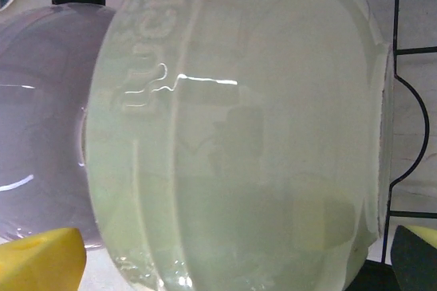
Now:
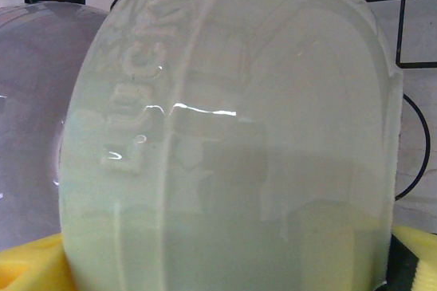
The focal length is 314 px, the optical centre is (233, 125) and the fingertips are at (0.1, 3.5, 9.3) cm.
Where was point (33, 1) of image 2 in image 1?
[58, 3]
